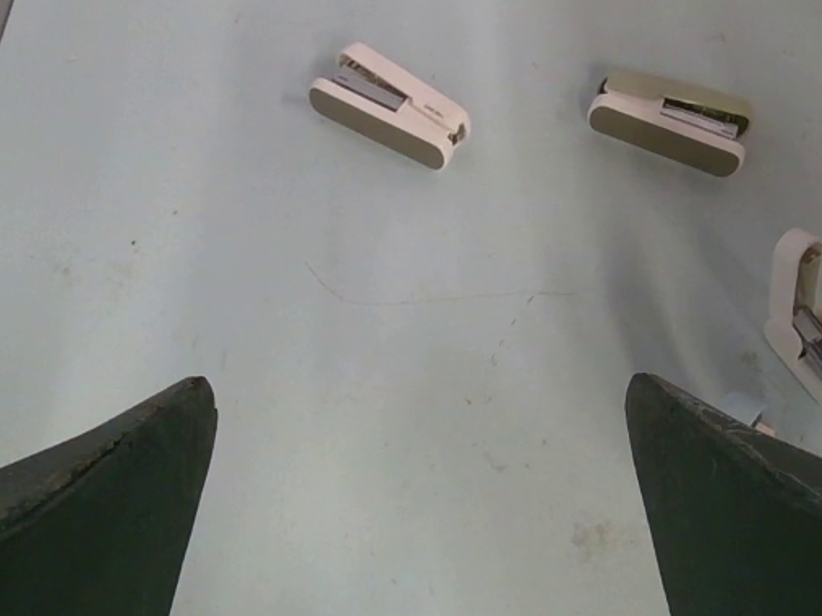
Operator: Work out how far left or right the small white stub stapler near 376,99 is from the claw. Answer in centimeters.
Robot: Left 3.2cm.
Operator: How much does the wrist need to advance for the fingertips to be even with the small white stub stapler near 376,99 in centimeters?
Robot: 31.0cm.
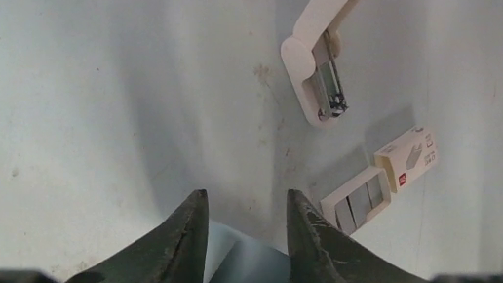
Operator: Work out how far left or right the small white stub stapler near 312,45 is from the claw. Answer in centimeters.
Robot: Right 3.5cm.
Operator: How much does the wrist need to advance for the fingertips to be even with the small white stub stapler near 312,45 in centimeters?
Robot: 11.0cm.
